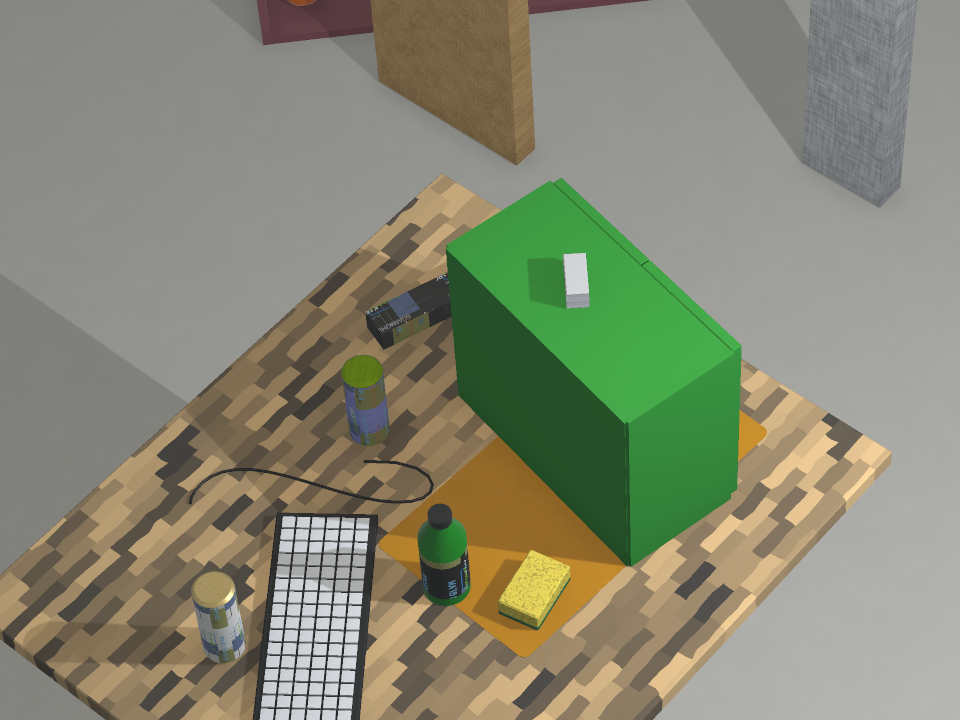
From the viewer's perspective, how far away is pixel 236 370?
4.167 m

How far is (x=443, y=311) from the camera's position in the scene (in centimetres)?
418.6

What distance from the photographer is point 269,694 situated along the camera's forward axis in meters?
3.840

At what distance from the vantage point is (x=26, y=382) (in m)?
5.204

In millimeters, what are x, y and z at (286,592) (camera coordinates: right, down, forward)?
(-243, 292, 3927)

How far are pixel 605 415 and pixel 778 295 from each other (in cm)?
155.1

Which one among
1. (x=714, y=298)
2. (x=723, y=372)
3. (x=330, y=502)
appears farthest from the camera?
(x=714, y=298)

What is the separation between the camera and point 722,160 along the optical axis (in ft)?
17.814

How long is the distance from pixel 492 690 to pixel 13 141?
2.046 metres

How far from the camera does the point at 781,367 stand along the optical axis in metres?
5.149

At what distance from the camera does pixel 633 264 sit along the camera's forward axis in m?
3.853

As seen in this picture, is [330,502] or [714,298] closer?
[330,502]

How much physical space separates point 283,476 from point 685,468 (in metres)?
0.541

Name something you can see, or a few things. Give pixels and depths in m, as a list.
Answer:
- can (218, 617): 3.801 m
- keyboard (316, 617): 3.905 m

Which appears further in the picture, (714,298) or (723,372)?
(714,298)

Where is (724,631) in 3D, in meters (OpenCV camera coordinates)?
(0.303, 0.337, 3.883)

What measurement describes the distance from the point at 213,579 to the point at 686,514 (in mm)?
607

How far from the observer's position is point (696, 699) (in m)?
4.770
